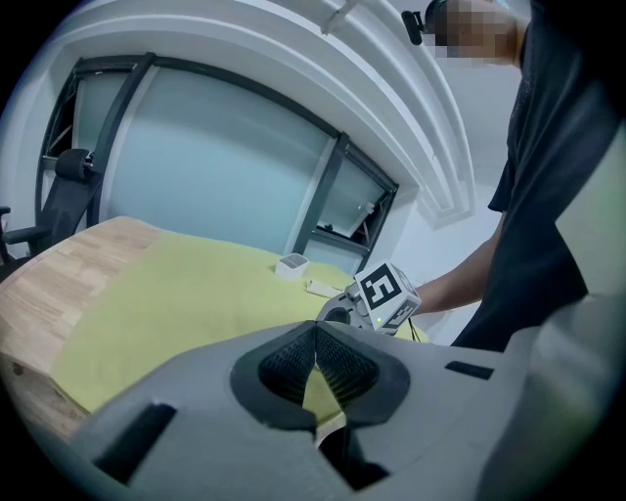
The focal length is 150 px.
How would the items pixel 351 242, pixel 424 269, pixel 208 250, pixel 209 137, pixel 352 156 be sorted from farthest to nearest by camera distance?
pixel 424 269 → pixel 351 242 → pixel 352 156 → pixel 209 137 → pixel 208 250

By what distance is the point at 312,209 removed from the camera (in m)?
1.157

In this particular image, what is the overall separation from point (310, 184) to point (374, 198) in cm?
89.2

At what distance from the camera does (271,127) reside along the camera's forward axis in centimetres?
84.5

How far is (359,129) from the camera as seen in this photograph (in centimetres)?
88.6

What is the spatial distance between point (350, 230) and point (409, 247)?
0.755 metres

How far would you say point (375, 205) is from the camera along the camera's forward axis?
167.9 centimetres

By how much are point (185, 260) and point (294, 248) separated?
0.881m

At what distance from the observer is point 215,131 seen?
70.1 cm

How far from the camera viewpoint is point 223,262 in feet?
1.679

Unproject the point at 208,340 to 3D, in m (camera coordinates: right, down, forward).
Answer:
(-0.195, 0.171, 0.220)

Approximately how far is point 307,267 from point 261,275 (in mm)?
336

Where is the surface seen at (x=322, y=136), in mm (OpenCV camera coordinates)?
(84, -921, 1025)

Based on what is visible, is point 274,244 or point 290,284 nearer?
point 290,284

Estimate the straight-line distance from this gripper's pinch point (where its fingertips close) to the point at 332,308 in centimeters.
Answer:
16.0

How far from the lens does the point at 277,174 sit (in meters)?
1.005

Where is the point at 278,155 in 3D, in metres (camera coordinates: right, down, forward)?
(-0.243, -0.687, 0.949)

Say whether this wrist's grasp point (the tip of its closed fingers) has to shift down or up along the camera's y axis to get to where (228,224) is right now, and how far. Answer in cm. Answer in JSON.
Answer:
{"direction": "up", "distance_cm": 23.6}

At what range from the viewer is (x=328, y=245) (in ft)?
4.801

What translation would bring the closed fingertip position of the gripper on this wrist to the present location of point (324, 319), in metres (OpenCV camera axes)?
(0.015, 0.075, 0.145)

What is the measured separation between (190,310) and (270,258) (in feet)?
1.649

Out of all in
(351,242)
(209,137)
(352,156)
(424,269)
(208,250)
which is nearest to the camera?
(208,250)

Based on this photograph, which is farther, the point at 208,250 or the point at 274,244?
the point at 274,244

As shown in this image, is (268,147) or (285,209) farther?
(285,209)

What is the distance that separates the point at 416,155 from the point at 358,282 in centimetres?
155.3

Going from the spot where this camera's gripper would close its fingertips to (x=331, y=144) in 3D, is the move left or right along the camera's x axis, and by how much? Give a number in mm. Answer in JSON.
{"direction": "right", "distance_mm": 151}

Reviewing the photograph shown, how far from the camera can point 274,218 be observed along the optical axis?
112.9cm
